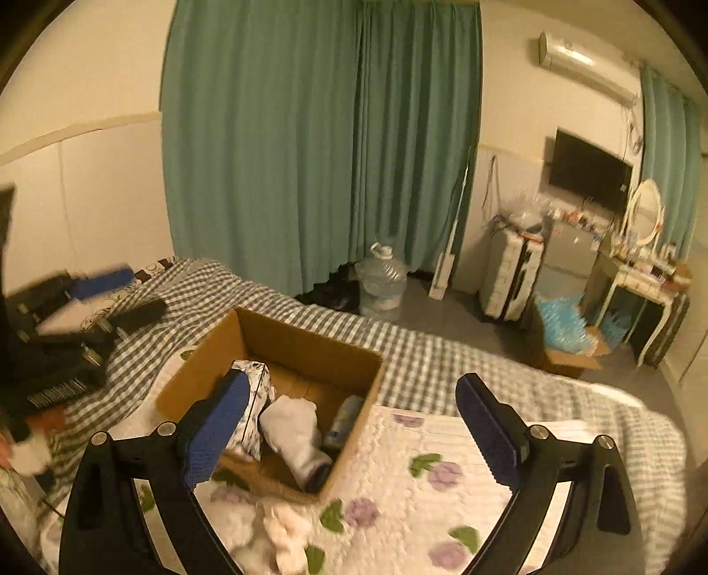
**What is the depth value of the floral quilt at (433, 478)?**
About 27.5 centimeters.

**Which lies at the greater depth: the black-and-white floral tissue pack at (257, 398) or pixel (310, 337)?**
Pixel (310, 337), I'd say.

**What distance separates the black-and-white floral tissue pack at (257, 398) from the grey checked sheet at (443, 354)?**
They're about 31.5 centimeters apart.

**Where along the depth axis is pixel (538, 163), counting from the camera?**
138.7 centimeters, roughly.

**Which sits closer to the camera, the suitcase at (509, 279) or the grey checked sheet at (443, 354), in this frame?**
The grey checked sheet, by the look of it.

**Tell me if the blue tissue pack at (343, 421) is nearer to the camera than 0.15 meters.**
nope

